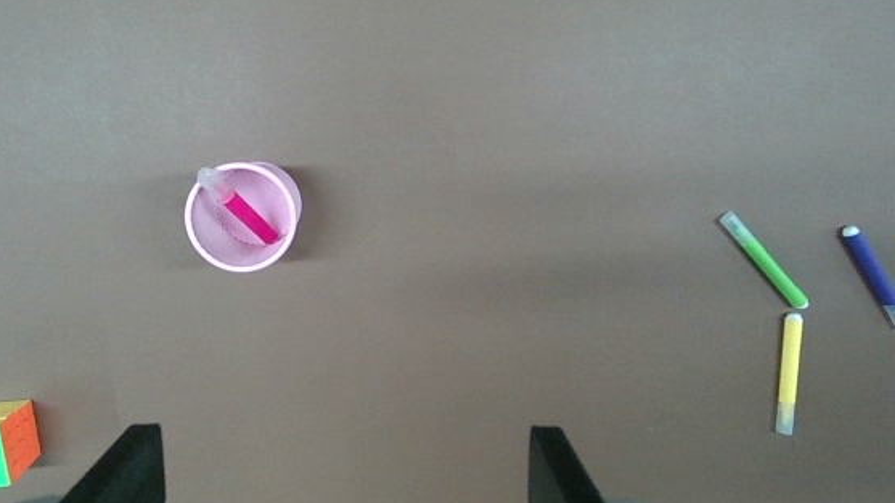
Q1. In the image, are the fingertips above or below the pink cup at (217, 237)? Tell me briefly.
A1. The fingertips appear below the pink cup at (217, 237) in the image.

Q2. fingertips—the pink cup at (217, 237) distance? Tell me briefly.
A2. Measured from the fingertips, the pink cup at (217, 237) is 16.9 inches away.

